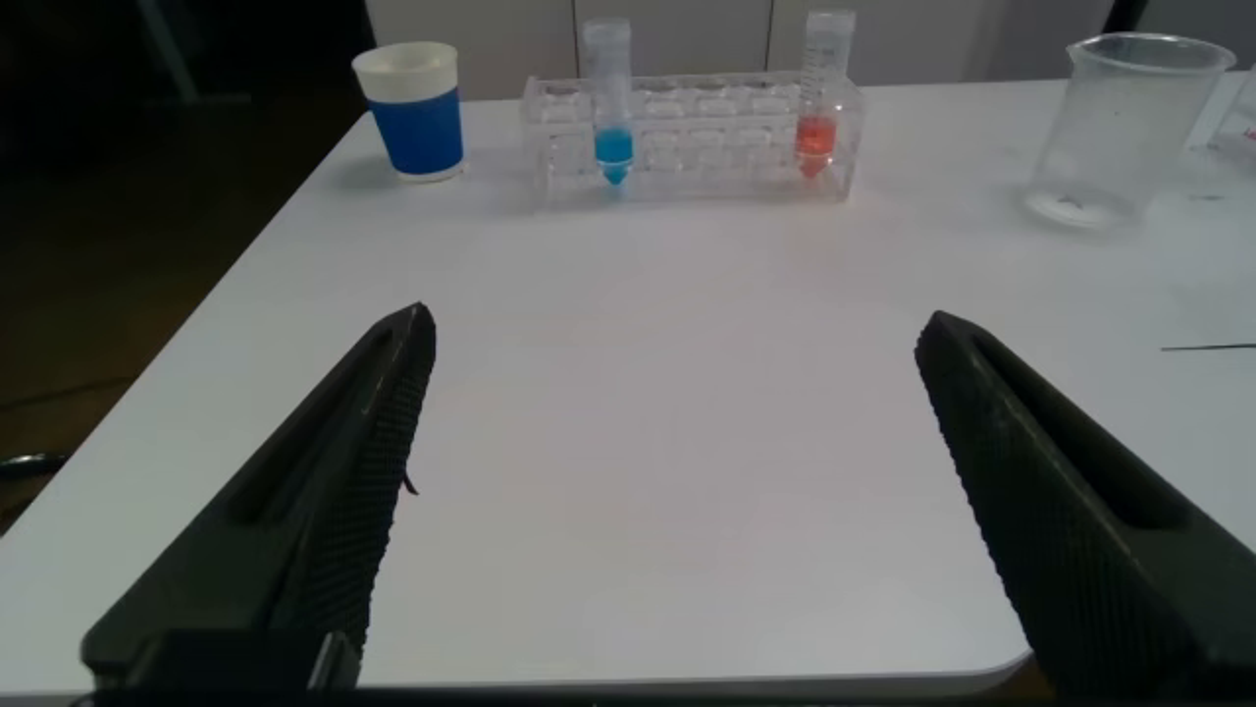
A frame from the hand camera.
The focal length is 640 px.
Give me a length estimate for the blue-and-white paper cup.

105mm

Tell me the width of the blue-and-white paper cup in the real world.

63mm

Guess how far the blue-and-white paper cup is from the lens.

489mm

